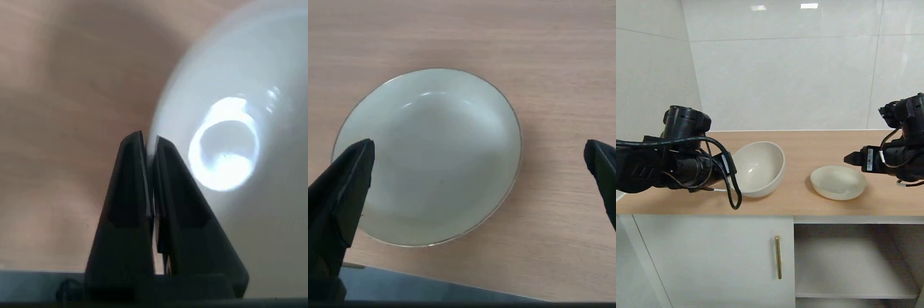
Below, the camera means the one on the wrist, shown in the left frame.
The bowl at 282,154 lies at roughly 0.179 m from the camera.
As the crow flies, the point at 25,85 to the bowl at 282,154 is 0.160 m.
The range from the camera to the point at 65,242 is 0.141 m.
